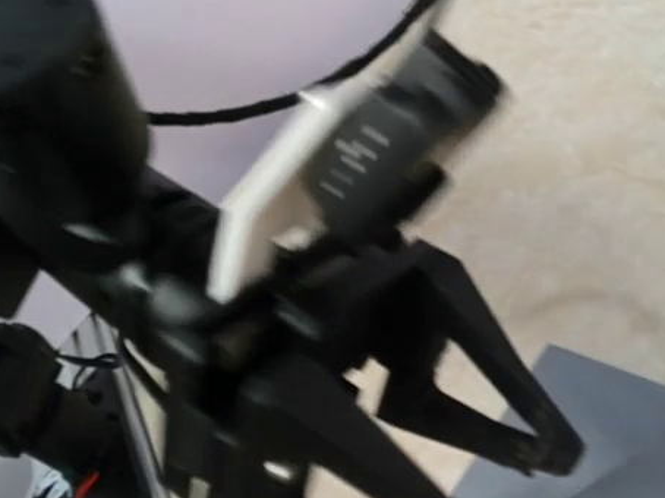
<question>Tell me whether the point at [629, 481] is closer to the camera than the point at [189, 224].
Options: Yes | No</question>
<answer>No</answer>
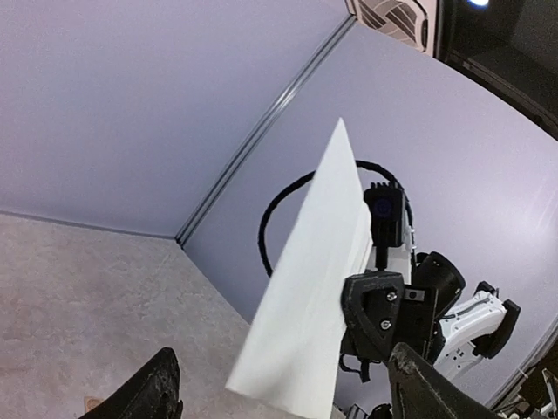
<question>Tell me whether the point at [406, 148] is closer to the camera than the point at [186, 244].
Options: Yes | No</question>
<answer>Yes</answer>
